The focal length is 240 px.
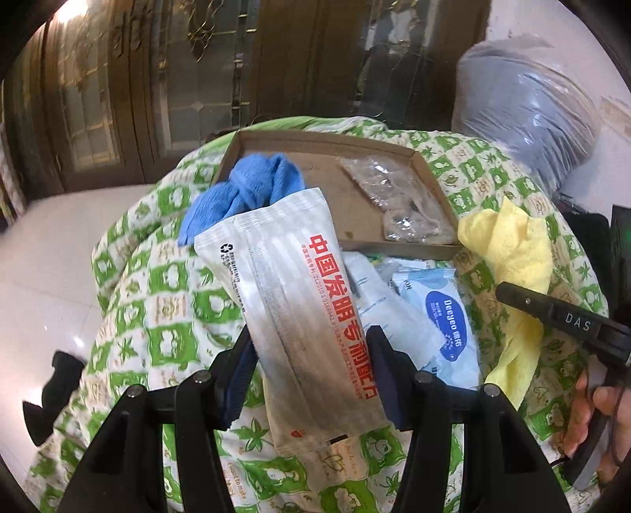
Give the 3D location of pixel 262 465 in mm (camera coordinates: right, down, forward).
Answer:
(-34, 137, 123)

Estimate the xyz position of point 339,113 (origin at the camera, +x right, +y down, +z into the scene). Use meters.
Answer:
(0.117, -0.674, 0.920)

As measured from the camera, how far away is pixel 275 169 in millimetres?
258

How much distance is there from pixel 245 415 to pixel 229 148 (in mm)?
310

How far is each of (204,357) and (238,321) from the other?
4.3 cm

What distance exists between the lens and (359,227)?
0.937 ft

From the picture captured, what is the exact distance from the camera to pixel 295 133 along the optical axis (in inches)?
13.17

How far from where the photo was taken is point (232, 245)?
0.108 meters

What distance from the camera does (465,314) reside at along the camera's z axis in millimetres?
208

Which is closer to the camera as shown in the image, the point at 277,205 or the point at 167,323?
the point at 277,205

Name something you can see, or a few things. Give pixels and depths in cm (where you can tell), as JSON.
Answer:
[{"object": "blue-and-white wipes pack", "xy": [446, 315], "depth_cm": 20.4}, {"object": "green-and-white quilt", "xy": [157, 315], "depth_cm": 17.8}, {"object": "clear plastic bag", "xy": [394, 197]}, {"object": "blue cloth", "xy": [252, 185], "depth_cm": 24.1}, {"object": "shallow cardboard tray", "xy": [394, 147], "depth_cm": 35.3}]

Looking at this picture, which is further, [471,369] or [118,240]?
[118,240]

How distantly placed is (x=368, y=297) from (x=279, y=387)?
0.410ft

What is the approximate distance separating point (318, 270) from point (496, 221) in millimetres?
187

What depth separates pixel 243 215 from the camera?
11.7cm

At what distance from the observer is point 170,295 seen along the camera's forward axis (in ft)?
0.652

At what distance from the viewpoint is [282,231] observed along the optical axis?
10.9cm

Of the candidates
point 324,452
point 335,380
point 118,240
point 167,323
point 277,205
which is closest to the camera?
point 335,380
